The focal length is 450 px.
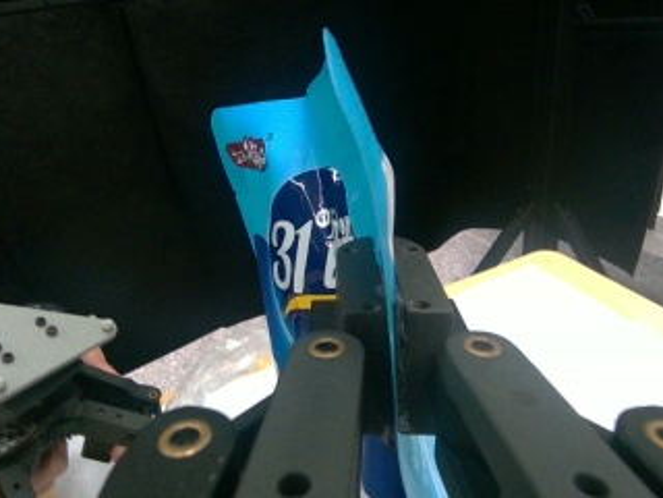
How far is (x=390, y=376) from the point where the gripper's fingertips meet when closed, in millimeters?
35

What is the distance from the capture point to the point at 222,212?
1.136 m

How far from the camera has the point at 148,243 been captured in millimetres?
1090

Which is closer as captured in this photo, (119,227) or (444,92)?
(119,227)

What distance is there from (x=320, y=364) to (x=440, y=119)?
51.73 inches

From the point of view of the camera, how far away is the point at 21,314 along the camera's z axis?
0.648ft

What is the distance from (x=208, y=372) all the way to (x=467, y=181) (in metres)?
1.191

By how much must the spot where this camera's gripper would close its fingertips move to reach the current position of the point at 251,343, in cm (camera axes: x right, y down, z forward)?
(-9.0, 8.7, 33.6)

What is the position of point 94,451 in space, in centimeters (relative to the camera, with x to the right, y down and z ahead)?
(-13.3, 11.3, 25.2)

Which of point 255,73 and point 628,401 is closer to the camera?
point 628,401

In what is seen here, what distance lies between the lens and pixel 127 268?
109.0cm

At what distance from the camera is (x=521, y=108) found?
51.81 inches

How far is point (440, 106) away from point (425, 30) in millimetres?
212

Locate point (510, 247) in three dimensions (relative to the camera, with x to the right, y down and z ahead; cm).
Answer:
(59.3, -0.3, 147.9)

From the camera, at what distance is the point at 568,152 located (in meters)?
1.291

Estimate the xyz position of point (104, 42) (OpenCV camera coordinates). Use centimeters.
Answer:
(-45.0, -41.0, 89.5)

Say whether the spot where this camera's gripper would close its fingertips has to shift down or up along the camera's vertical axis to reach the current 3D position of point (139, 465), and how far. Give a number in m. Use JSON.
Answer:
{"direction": "down", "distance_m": 0.018}

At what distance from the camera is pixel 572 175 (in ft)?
4.297

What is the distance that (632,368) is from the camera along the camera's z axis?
1.195 feet

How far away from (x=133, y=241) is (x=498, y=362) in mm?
1120

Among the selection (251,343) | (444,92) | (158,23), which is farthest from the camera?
(444,92)

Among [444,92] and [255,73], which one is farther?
[444,92]

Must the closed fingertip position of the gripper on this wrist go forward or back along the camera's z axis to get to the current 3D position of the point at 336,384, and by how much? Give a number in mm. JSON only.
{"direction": "back", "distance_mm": 49}

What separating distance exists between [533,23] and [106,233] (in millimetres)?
1209

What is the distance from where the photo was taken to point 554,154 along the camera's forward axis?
1.284 meters

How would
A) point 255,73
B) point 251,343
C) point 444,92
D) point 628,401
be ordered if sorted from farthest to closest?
point 444,92, point 255,73, point 251,343, point 628,401

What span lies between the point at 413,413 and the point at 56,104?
103.9 centimetres
